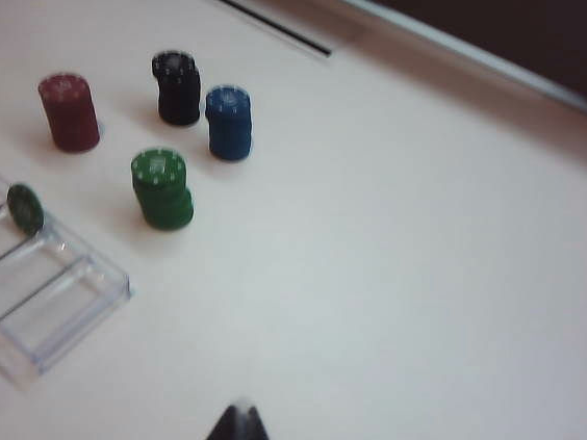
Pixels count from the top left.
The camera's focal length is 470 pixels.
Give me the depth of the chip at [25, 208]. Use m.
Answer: About 0.342 meters.
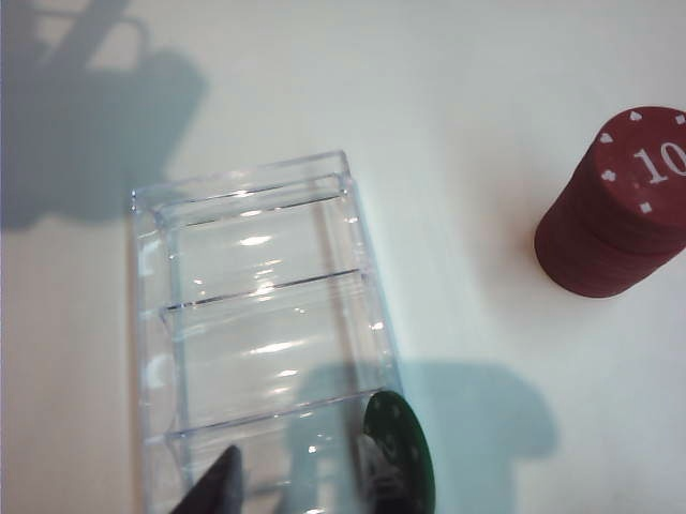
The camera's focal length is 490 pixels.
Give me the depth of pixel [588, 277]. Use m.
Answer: About 0.160 meters.
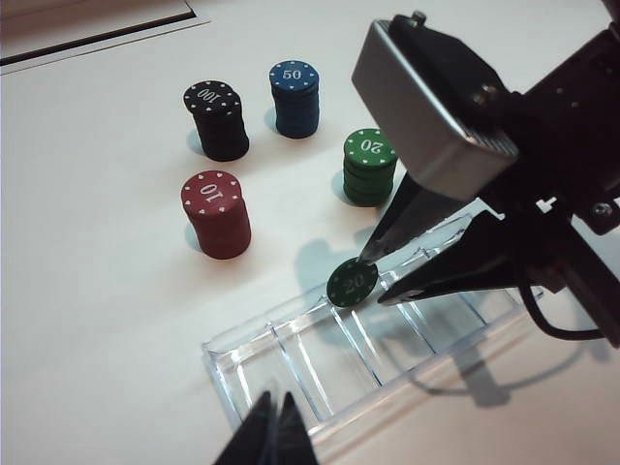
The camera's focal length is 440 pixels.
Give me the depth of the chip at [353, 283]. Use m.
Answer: About 0.286 meters.
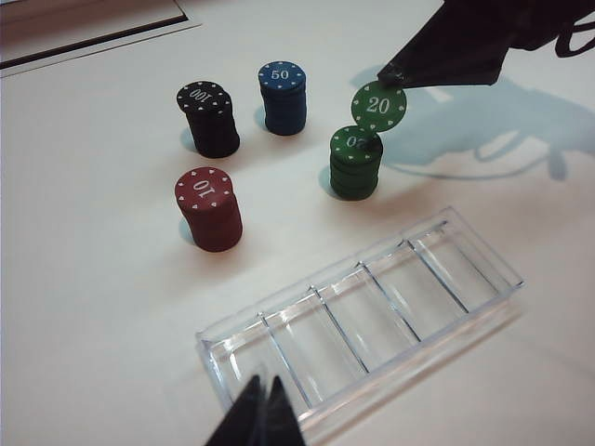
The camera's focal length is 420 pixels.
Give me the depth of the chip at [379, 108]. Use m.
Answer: About 0.301 meters.
